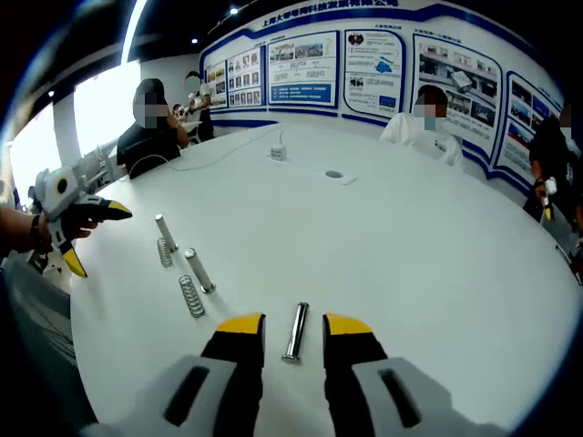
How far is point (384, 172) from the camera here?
45.8 cm

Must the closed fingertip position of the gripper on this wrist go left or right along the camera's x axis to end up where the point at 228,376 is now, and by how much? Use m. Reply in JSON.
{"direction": "left", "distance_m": 0.028}

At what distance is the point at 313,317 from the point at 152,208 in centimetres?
37.6

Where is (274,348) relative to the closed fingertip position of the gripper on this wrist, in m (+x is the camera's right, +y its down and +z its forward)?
(-0.022, 0.046, 0.017)

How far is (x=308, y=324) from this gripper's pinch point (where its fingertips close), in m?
0.048

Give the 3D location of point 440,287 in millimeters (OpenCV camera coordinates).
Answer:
(183, 78, 180)

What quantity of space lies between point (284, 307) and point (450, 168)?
0.846 metres

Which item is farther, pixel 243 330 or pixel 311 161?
pixel 311 161

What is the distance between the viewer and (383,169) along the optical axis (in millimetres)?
475

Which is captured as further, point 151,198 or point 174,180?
point 174,180

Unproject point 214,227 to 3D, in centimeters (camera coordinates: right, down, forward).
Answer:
(-12.3, 0.3, 27.7)

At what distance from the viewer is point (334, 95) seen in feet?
6.080

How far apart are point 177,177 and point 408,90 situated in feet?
6.746

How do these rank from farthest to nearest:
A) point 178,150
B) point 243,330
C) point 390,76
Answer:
point 390,76 → point 178,150 → point 243,330

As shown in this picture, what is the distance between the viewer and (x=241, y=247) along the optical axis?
0.243 m

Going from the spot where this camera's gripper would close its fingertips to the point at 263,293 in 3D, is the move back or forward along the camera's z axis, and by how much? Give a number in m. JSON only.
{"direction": "forward", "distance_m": 0.064}

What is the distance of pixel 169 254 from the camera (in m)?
0.224

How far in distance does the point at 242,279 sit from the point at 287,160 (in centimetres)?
37.9

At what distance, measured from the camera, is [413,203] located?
33.6 cm

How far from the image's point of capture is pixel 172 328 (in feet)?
0.478

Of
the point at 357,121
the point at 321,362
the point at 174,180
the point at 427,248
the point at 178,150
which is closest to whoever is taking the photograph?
the point at 321,362

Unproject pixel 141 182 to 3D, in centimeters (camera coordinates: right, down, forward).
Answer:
(-48.5, -13.5, 45.4)

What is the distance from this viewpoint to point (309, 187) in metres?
0.377

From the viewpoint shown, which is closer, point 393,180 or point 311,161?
point 393,180

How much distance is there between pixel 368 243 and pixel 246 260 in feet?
0.531

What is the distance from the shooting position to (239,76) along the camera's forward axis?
8.399 feet

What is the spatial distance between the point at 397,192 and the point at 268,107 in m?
2.920
